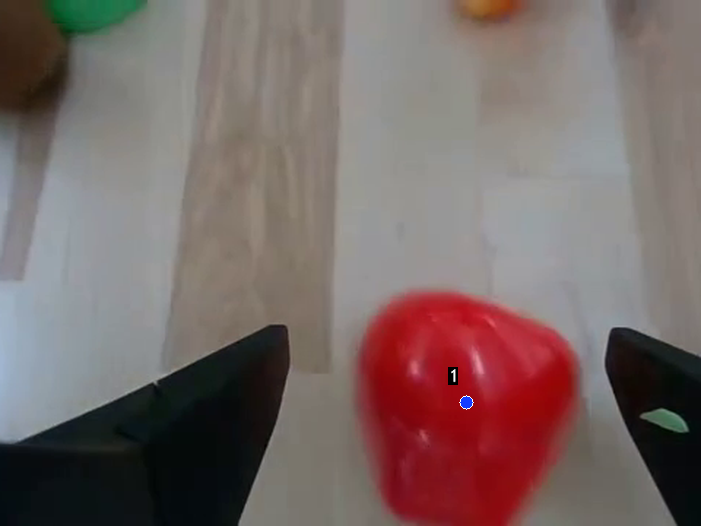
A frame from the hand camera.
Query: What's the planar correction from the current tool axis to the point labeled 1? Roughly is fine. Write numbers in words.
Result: right: zero centimetres, down: one centimetre
